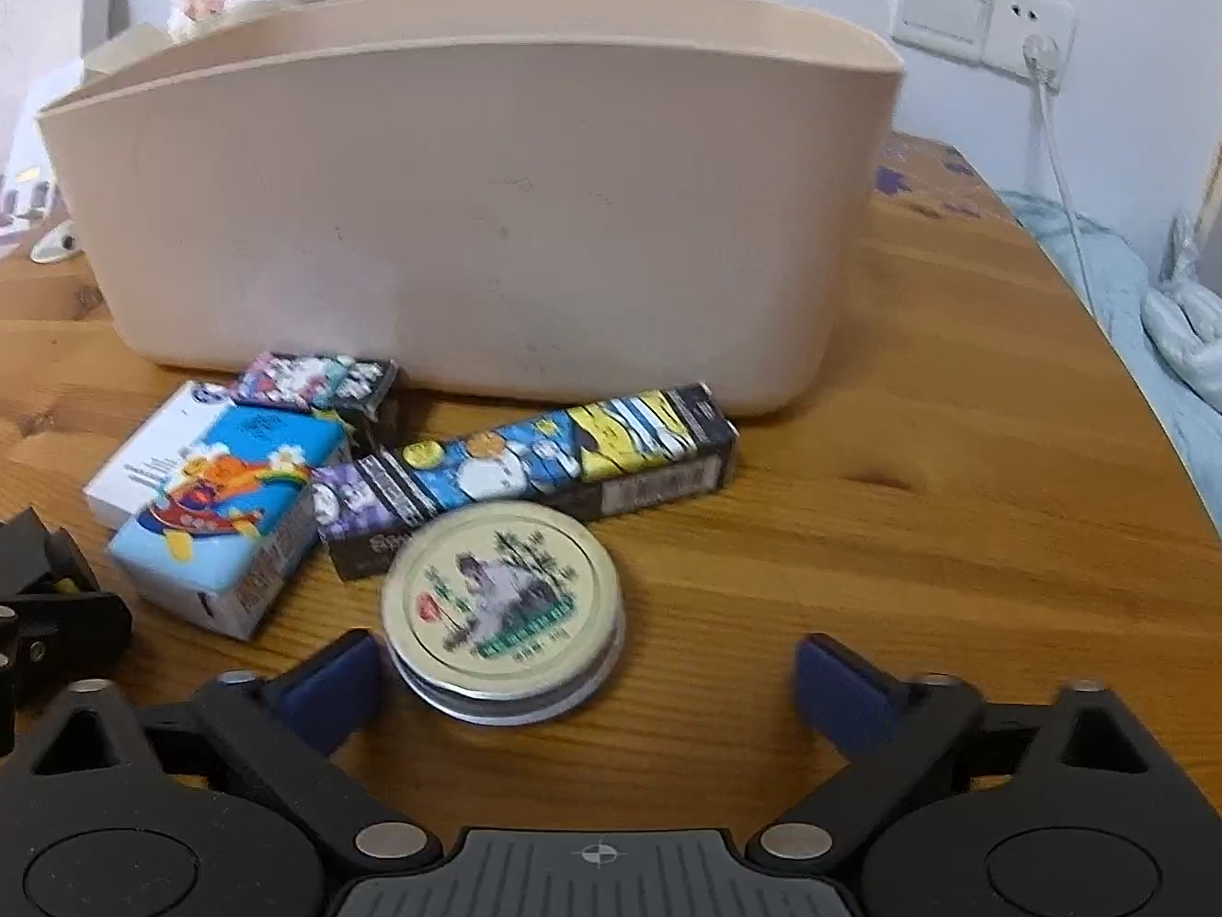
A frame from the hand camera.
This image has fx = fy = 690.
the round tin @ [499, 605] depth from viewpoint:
14.4 centimeters
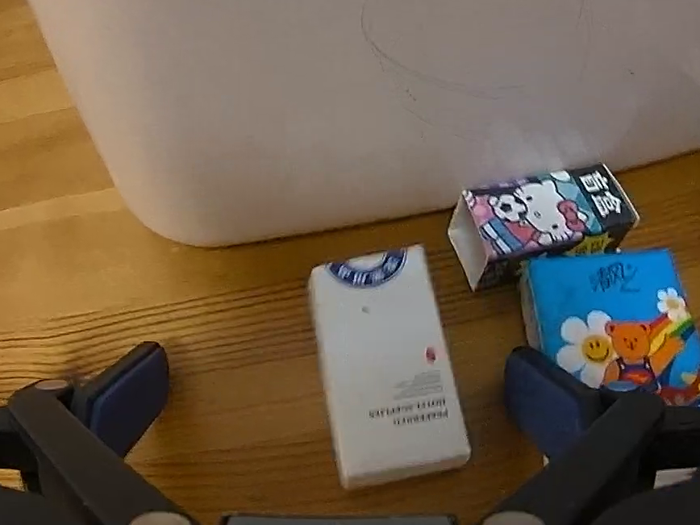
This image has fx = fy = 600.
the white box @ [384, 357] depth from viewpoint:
14.7 centimeters
